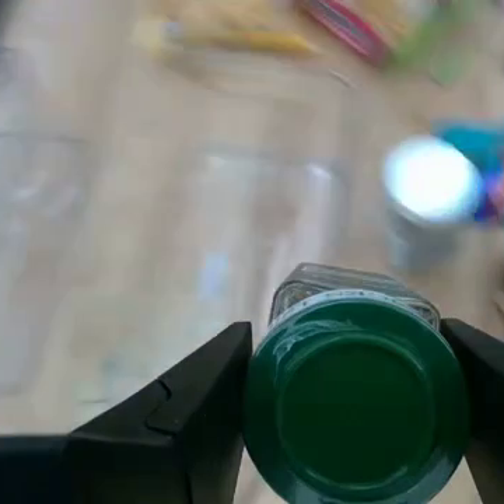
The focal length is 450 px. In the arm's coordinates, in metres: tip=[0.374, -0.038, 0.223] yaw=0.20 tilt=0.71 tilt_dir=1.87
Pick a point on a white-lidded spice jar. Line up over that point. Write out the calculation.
White-lidded spice jar: pixel (431, 189)
Going straight down, the gripper lands at: (341, 335)
Gap right in the image ≈ 0.050 m
Gap up in the image ≈ 0.097 m
Image right, in the arm's axes = (cos(yaw), sin(yaw)) = (cos(0.20), sin(0.20)) = (0.980, 0.199)
Image up, in the arm's axes = (-sin(yaw), cos(yaw)) = (-0.199, 0.980)
Move = gap right * image right + gap up * image up = 0.050 * (0.980, 0.199) + 0.097 * (-0.199, 0.980) = (0.030, 0.105) m
Goal = tip + move = (0.374, -0.038) + (0.030, 0.105) = (0.404, 0.067) m
Distance to move = sqrt(0.030^2 + 0.105^2) = 0.109 m
Lined up already (within 0.02 m)? 0.109 >= 0.02, so no
